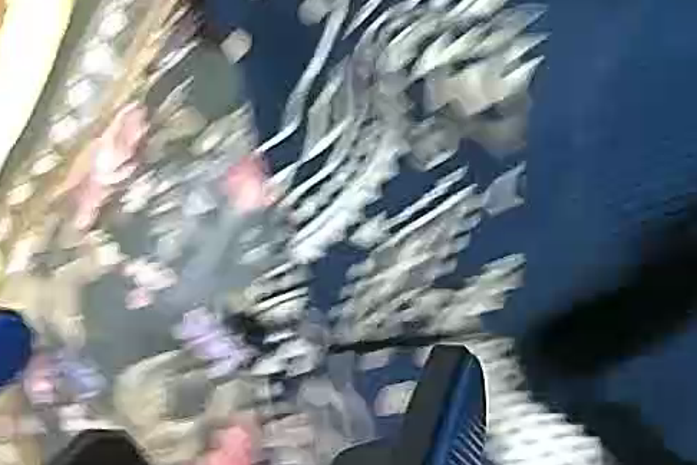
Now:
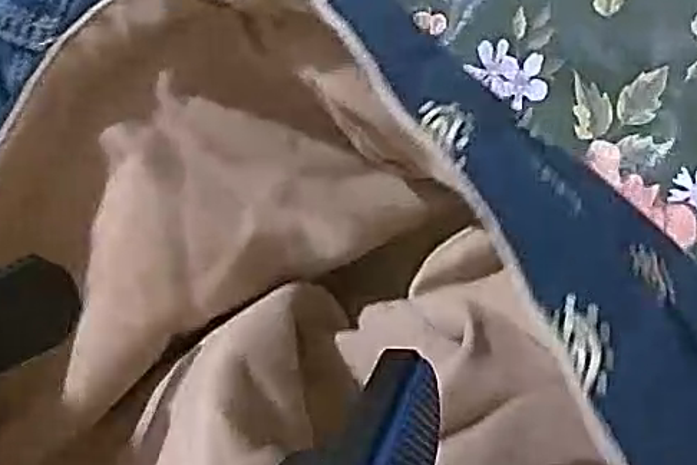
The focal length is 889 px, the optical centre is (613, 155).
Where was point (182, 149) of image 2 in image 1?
moved
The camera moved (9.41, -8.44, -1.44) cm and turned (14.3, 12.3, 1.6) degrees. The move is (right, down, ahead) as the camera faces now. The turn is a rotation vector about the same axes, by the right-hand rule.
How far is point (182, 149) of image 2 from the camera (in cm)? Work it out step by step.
Match in image 1: it moved, so can't triangulate
Depth by eye ≈ 17.6 cm
